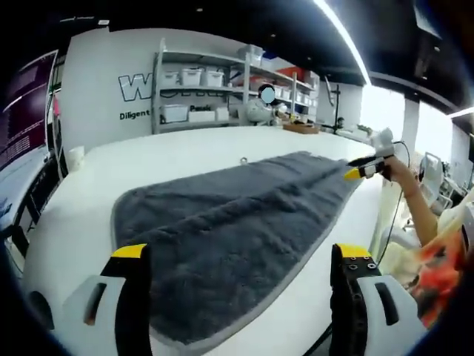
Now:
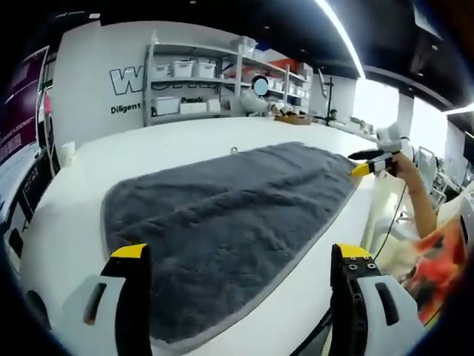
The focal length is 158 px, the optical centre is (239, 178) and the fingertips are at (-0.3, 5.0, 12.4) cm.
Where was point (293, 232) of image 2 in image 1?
[298, 237]
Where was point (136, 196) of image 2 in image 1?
[146, 205]
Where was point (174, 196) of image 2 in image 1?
[186, 205]
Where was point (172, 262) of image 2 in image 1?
[184, 268]
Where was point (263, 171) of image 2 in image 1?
[271, 181]
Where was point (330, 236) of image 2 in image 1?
[332, 240]
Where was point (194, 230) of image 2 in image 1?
[205, 237]
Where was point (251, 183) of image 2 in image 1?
[259, 192]
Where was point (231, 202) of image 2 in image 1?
[239, 210]
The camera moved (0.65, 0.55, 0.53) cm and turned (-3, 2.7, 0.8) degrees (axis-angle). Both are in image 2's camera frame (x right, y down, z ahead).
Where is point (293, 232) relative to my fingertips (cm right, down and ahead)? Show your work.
Same point in image 1: (298, 237)
Lens distortion: small
Without the rotation = (298, 237) rotated by (3, -2.7, -0.8) degrees = (289, 226)
Shift in y = 226 - 232 = -6 px, too small to triangulate
Depth ≈ 19.3 cm
Right of the camera ≈ 7.2 cm
Down from the camera ≈ 7.2 cm
From the fingertips = (right, down, depth) - fingertips = (7.2, 7.2, 19.3) - (-0.3, 5.0, 12.4) = (7.5, 2.2, 6.9) cm
Is that point where the fingertips would close? no
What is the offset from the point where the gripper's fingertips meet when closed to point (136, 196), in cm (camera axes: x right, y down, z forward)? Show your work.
Same point in image 1: (146, 205)
Lens distortion: too large to triangulate
Depth ≈ 23.0 cm
Right of the camera ≈ -18.0 cm
Down from the camera ≈ 3.1 cm
From the fingertips = (right, down, depth) - fingertips = (-18.0, 3.1, 23.0) - (-0.3, 5.0, 12.4) = (-17.7, -1.9, 10.6) cm
Is that point where the fingertips would close? no
